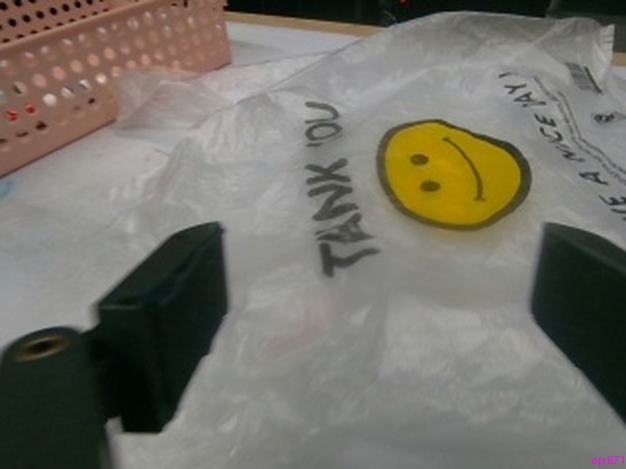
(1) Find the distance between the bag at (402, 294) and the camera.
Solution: 200 millimeters.
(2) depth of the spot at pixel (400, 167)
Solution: 268 millimeters.
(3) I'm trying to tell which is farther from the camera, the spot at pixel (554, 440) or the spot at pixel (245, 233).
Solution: The spot at pixel (245, 233).
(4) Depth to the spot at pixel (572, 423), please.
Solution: 146 millimeters.
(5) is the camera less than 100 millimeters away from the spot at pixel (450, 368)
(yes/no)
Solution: No.
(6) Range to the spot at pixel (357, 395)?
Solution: 167 millimeters.
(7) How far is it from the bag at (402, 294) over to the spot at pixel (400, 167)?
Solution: 99 millimeters.
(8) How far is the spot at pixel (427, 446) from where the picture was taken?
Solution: 149 millimeters.
